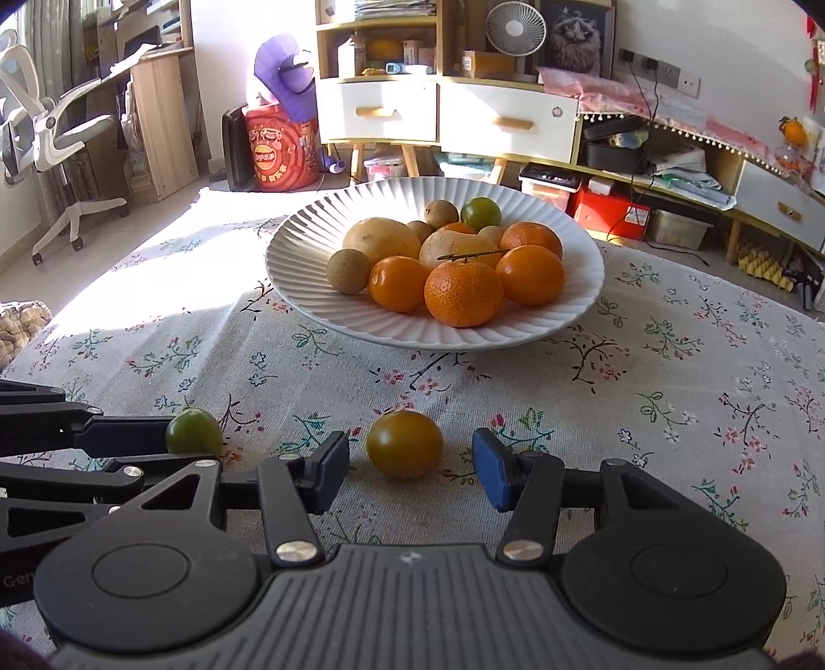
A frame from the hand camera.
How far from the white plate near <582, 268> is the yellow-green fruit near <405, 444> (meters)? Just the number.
0.147

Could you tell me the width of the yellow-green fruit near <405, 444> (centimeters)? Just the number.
3.1

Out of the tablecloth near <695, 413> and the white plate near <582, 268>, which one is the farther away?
white plate

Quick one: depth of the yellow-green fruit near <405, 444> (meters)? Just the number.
0.143

